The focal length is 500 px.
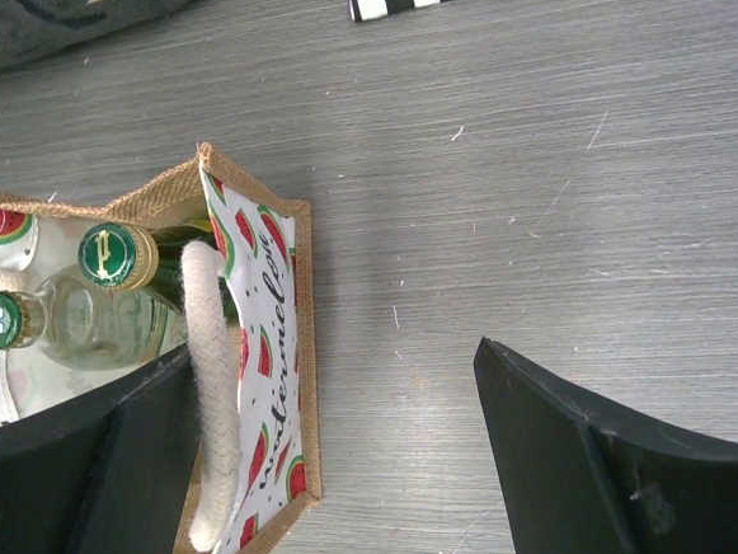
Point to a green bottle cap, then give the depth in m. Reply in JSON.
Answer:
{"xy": [113, 253], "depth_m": 0.190}

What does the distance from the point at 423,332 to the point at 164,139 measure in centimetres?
25.6

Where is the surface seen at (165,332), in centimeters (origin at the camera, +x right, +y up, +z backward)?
(-12.6, -3.4, -30.4)

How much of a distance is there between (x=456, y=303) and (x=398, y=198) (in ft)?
0.279

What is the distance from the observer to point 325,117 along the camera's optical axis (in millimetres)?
374

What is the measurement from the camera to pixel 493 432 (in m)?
0.134

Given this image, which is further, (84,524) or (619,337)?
(619,337)

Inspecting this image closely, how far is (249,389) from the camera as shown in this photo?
0.226 m

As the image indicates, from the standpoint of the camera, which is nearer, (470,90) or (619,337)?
(619,337)

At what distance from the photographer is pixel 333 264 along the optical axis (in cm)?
36.8

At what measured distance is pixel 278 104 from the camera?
0.381 m

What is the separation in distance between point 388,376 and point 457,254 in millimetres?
100

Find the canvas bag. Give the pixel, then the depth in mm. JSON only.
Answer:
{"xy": [262, 350], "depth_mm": 246}

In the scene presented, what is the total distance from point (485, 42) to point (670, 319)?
22.5 centimetres

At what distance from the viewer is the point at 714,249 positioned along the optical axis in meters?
0.325

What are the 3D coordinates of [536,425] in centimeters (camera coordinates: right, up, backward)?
(3.5, -3.1, -10.3)

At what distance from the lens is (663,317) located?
1.075 ft

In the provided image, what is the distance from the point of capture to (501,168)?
35.1cm
